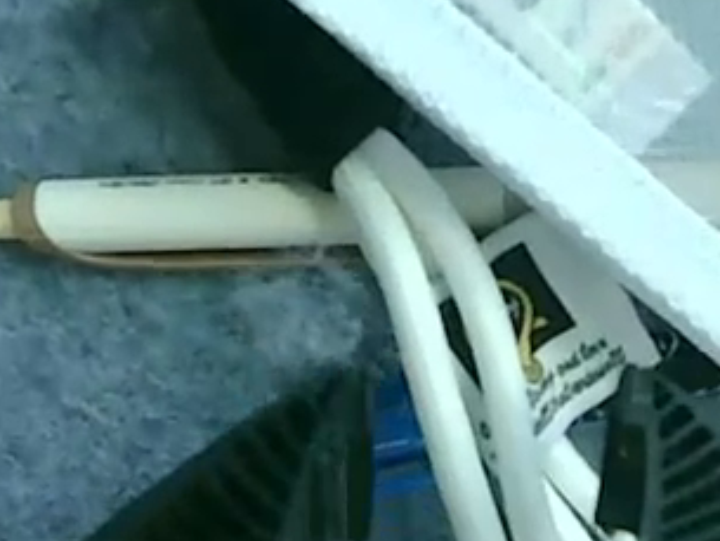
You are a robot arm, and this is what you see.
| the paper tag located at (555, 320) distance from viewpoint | 14.8 centimetres |
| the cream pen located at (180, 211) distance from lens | 15.3 centimetres |
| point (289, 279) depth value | 16.1 centimetres |
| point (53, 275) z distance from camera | 16.3 centimetres |
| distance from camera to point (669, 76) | 14.7 centimetres |
